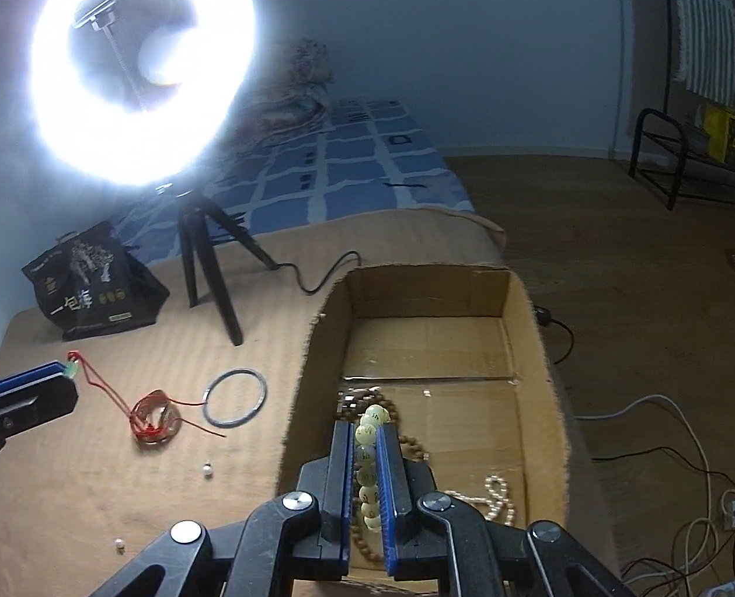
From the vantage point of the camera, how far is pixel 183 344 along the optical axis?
1.325 feet

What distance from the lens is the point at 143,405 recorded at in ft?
1.054

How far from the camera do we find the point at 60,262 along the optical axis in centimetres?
38.9

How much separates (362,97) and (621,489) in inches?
62.64

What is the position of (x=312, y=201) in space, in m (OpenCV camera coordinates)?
(-0.102, -0.186, 0.660)

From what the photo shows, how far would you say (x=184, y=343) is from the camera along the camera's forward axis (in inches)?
15.89

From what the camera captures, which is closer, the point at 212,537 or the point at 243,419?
the point at 212,537

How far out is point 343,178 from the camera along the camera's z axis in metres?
0.716

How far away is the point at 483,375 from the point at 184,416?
0.297m

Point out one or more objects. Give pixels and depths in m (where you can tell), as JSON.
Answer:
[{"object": "open cardboard box", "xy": [425, 348], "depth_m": 0.333}, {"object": "brown bead string", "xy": [414, 447]}, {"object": "pale bead bracelet", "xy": [368, 467]}, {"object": "pearl strand", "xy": [495, 494]}]

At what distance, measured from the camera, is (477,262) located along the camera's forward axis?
441 millimetres

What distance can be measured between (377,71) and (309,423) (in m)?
1.502

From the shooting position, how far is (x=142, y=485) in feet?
0.856

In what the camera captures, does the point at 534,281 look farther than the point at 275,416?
Yes

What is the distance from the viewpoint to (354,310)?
36.9 cm

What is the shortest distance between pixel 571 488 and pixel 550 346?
0.558 metres

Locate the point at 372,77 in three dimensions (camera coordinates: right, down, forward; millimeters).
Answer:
(26, -947, 1328)
